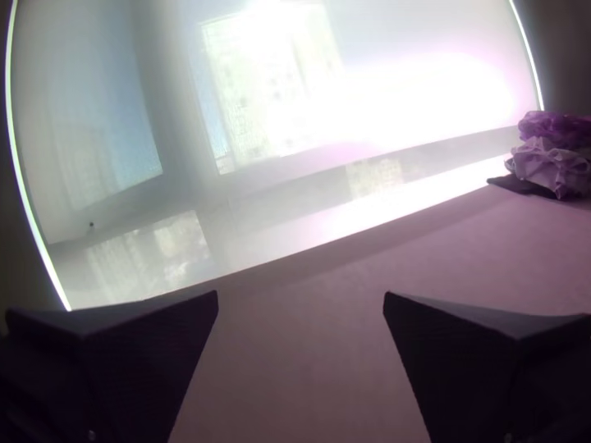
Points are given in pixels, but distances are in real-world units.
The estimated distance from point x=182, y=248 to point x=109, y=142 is 0.332 m.
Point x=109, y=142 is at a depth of 0.572 m.
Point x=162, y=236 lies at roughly 0.644 m from the camera.
